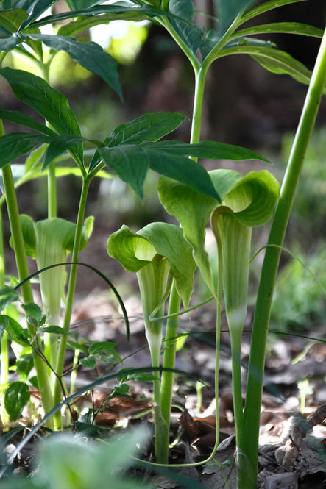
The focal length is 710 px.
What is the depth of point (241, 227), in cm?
42.6
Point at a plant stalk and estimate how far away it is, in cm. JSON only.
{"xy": [174, 292], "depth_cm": 47.3}
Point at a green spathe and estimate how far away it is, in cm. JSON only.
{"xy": [52, 253], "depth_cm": 49.2}
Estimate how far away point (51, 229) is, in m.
0.489
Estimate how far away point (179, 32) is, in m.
0.490
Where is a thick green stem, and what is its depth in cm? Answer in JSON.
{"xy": [69, 296], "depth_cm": 46.1}
